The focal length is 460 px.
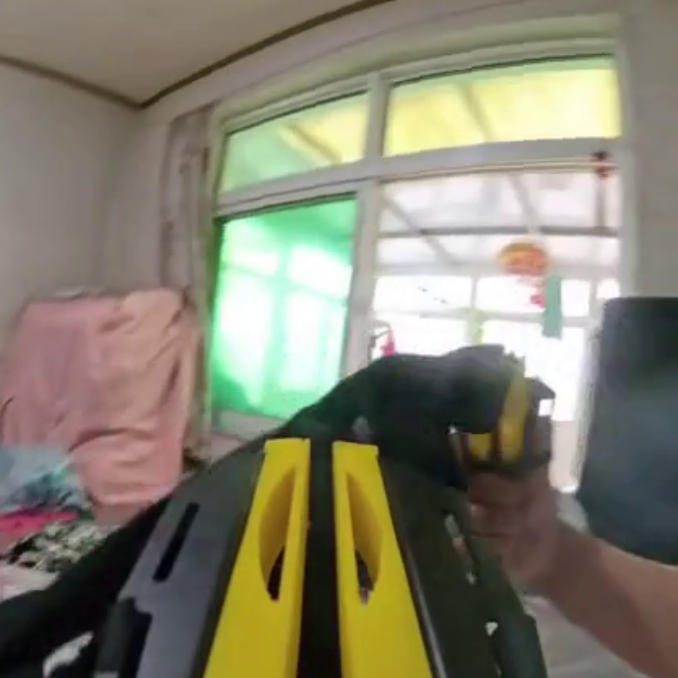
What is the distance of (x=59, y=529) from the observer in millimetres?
975

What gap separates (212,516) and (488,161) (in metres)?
1.563

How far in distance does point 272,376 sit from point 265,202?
727 millimetres

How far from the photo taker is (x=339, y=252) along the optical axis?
1794 millimetres

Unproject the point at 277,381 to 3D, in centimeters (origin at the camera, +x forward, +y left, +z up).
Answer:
(185.5, 25.1, -16.6)

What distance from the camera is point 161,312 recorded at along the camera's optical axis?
175.1cm

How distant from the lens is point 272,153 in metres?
1.949

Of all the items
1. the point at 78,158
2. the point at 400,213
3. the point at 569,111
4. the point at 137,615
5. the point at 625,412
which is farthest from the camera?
the point at 78,158

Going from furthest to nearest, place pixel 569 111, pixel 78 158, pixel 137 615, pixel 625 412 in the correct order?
pixel 78 158, pixel 569 111, pixel 625 412, pixel 137 615

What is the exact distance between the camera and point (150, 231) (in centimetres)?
207.0

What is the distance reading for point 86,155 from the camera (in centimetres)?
214.9

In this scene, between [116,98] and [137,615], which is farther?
[116,98]

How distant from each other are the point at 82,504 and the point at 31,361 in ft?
2.747

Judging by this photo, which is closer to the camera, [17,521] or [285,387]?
[17,521]

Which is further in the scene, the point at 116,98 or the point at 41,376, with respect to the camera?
the point at 116,98

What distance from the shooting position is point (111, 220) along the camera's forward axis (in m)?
2.254

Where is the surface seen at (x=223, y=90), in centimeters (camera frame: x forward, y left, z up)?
(196.3, 50.6, 116.6)

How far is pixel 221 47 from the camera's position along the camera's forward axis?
189.3 cm

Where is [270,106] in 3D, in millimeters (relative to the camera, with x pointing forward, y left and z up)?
(1930, 286, 1040)

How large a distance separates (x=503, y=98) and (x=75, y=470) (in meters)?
1.953

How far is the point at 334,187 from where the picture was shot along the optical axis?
1738 mm

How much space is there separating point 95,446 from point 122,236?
117.0 centimetres

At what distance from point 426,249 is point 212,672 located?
1637mm
